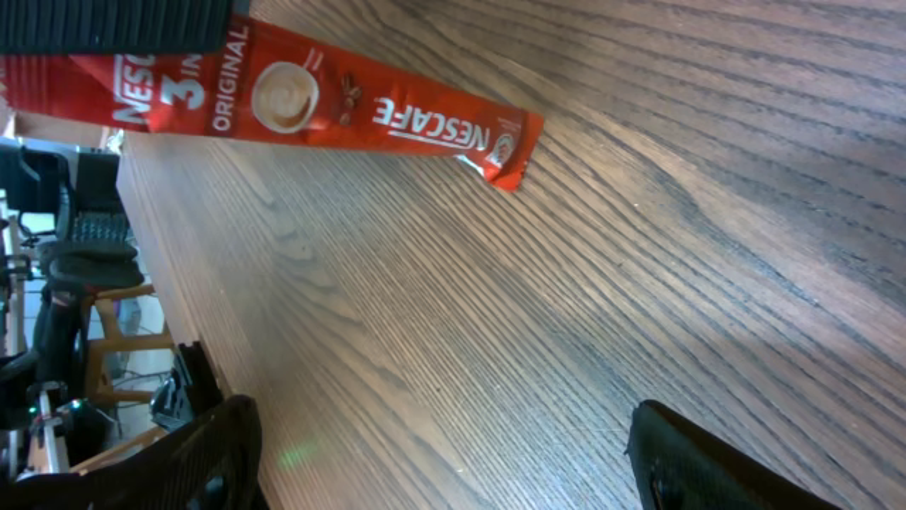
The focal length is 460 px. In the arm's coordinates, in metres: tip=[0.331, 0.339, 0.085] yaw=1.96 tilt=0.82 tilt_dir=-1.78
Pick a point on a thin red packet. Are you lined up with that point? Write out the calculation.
Thin red packet: pixel (288, 91)
Going straight down, the gripper lands at: (621, 349)
Offset right in the picture: about -0.042 m
Offset up in the picture: about 0.074 m
Picture right, in the arm's axes = (cos(yaw), sin(yaw)) = (cos(1.96), sin(1.96)) = (-0.379, 0.925)
Picture up, in the arm's axes = (-sin(yaw), cos(yaw)) = (-0.925, -0.379)
Move = offset right * picture right + offset up * picture up = -0.042 * (-0.379, 0.925) + 0.074 * (-0.925, -0.379) = (-0.053, -0.067) m
New position = tip + move = (0.331, 0.339) + (-0.053, -0.067) = (0.278, 0.272) m
Length of the move = sqrt((-0.053)^2 + (-0.067)^2) = 0.085 m
Lined up (within 0.02 m)? 0.085 >= 0.02, so no
